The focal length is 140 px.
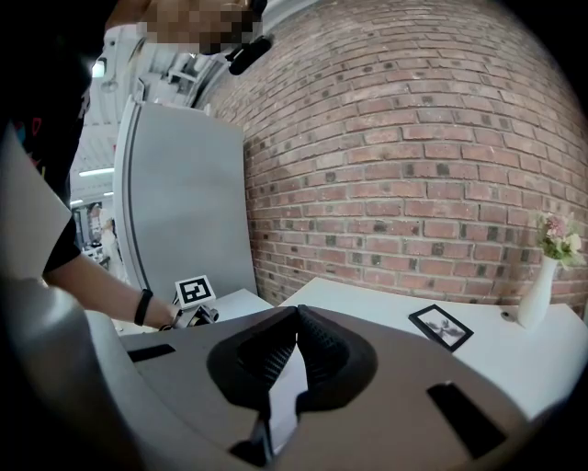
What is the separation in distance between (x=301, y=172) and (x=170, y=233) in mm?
582

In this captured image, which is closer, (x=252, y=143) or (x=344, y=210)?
(x=344, y=210)

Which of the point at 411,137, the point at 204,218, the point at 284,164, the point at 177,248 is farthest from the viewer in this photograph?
the point at 284,164

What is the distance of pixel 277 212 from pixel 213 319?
538 millimetres

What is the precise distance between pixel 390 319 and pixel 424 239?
26.8 cm

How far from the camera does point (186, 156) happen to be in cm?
43.7

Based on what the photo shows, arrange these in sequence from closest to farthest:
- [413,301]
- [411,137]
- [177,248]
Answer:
[411,137]
[413,301]
[177,248]

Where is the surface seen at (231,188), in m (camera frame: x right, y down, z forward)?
(-0.322, -0.228, 0.632)

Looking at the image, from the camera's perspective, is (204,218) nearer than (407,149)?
No

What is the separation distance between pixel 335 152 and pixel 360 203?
215mm

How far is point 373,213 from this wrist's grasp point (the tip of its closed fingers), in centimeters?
44.0

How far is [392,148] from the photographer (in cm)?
35.7

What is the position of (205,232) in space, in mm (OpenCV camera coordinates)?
(-396, -9, 543)

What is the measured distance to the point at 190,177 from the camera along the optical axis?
46.5 centimetres

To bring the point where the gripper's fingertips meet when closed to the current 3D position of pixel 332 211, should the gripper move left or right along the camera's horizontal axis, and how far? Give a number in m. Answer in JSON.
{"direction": "right", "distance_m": 0.143}

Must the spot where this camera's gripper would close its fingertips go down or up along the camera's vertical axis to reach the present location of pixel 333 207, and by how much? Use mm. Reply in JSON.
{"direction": "up", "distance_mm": 155}

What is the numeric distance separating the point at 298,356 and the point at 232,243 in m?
0.568

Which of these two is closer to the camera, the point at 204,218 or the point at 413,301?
the point at 413,301

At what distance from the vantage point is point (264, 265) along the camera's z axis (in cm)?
82.3

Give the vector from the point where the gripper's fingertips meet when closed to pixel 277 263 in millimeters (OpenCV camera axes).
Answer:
(-100, 108, 645)

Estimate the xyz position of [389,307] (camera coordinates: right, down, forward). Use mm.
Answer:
(294, 234, 365)

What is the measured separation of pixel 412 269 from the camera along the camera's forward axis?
381 mm

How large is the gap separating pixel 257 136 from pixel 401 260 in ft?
2.966

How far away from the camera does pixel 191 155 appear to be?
0.451 meters

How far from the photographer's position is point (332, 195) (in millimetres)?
508

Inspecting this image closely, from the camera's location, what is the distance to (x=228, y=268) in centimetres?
64.7

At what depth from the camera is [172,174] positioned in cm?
40.3
